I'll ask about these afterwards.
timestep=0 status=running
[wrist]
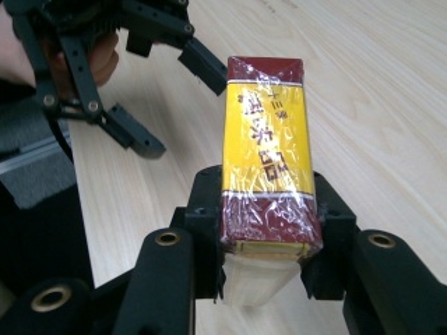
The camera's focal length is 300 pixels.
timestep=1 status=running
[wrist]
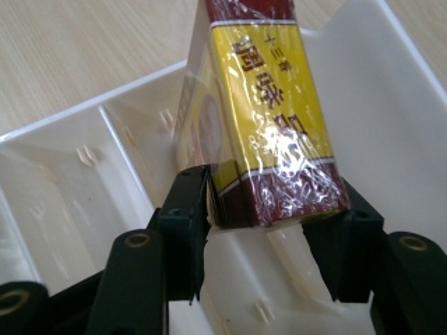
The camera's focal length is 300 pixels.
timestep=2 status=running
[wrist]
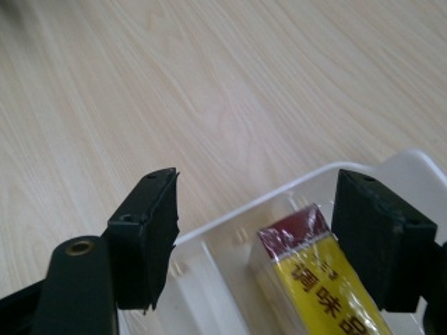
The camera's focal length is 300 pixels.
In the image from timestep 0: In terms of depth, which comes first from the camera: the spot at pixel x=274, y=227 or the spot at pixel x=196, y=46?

the spot at pixel x=274, y=227

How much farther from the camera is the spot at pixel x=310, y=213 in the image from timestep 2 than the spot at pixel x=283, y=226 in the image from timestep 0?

0.07 m

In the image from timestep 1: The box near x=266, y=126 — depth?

0.07 m

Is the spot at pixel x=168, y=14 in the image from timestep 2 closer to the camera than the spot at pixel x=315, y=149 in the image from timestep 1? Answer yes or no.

no

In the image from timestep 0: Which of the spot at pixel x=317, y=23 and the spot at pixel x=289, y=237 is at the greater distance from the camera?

the spot at pixel x=317, y=23

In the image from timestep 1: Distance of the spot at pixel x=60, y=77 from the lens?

0.20 m

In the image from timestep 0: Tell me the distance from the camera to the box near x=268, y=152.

0.08 m

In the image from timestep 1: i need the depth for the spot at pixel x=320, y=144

0.07 m

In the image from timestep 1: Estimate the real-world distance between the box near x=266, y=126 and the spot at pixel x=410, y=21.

0.23 m

